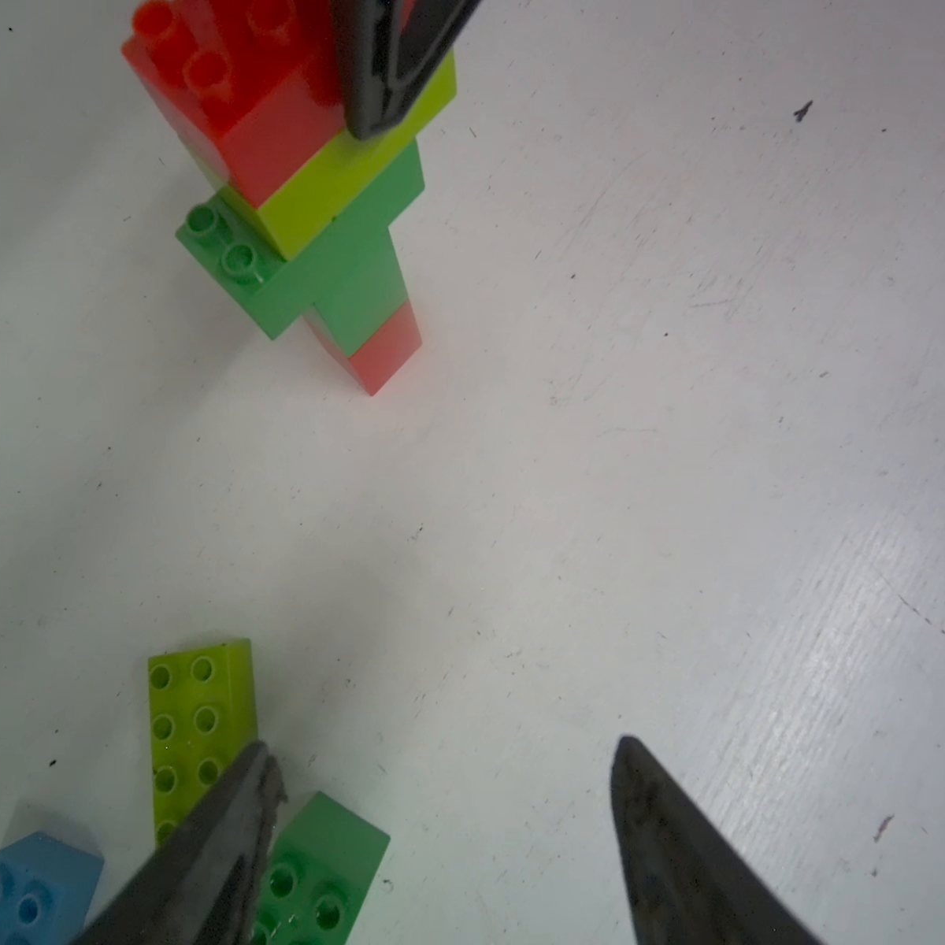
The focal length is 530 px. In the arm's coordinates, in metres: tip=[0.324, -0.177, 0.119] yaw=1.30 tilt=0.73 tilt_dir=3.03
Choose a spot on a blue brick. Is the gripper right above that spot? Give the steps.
Blue brick: pixel (37, 887)
Spot straight below the gripper: (486, 681)
Error right in the picture ≈ -0.157 m
Error up in the picture ≈ -0.064 m
Picture right, in the arm's axes = (cos(yaw), sin(yaw)) = (cos(1.30), sin(1.30)) = (0.267, 0.964)
Picture up, in the arm's axes = (-sin(yaw), cos(yaw)) = (-0.964, 0.267)
Move = error right × picture right + error up × picture up = -0.157 × (0.267, 0.964) + (-0.064) × (-0.964, 0.267) = (0.020, -0.168) m
Goal = tip + move = (0.324, -0.177) + (0.020, -0.168) = (0.344, -0.345) m
Length of the move = √(0.020² + (-0.168)²) = 0.169 m
Lined up (within 0.02 m)? 0.169 ≥ 0.02, so no
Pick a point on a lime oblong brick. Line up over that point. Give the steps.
Lime oblong brick: pixel (205, 730)
Spot straight below the gripper: (486, 681)
Error right in the picture ≈ -0.099 m
Error up in the picture ≈ -0.014 m
Picture right, in the arm's axes = (cos(yaw), sin(yaw)) = (cos(1.30), sin(1.30)) = (0.267, 0.964)
Picture up, in the arm's axes = (-sin(yaw), cos(yaw)) = (-0.964, 0.267)
Move = error right × picture right + error up × picture up = -0.099 × (0.267, 0.964) + (-0.014) × (-0.964, 0.267) = (-0.013, -0.099) m
Goal = tip + move = (0.324, -0.177) + (-0.013, -0.099) = (0.311, -0.276) m
Length of the move = √((-0.013)² + (-0.099)²) = 0.100 m
Lined up before moving (within 0.02 m)? 0.100 ≥ 0.02, so no
